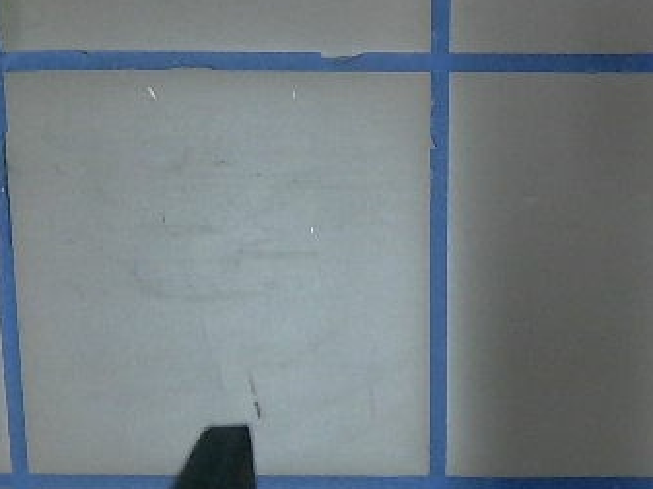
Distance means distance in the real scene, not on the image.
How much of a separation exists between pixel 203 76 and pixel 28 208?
0.402 ft

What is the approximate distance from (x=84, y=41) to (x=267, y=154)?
0.113 metres

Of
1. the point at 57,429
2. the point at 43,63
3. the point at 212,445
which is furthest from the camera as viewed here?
the point at 57,429

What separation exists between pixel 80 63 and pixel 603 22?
28.1cm

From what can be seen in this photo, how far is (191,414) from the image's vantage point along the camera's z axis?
1.760 feet

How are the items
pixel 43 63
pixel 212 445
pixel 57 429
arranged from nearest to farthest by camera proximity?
pixel 212 445 < pixel 43 63 < pixel 57 429

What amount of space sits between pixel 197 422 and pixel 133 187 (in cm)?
13.8

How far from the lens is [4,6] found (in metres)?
0.511

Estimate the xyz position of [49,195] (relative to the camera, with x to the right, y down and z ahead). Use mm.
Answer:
(-150, -28, 526)

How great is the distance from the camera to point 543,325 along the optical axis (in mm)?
498

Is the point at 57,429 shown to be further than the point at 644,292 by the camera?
Yes

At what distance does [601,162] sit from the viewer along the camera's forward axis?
1.568 feet

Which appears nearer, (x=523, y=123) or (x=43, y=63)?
(x=523, y=123)

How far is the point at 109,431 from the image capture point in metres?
0.545

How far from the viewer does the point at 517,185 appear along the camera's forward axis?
487 millimetres

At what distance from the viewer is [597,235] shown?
0.485m

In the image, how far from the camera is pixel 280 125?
500 millimetres

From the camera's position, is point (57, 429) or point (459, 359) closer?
point (459, 359)

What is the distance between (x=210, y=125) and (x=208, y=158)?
1.8 cm

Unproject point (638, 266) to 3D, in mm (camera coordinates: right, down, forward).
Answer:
(171, 13, 485)

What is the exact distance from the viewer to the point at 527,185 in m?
0.486

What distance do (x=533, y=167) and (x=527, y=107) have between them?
3.3cm

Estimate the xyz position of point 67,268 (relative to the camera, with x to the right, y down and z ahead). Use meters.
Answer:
(-0.142, 0.013, 0.532)
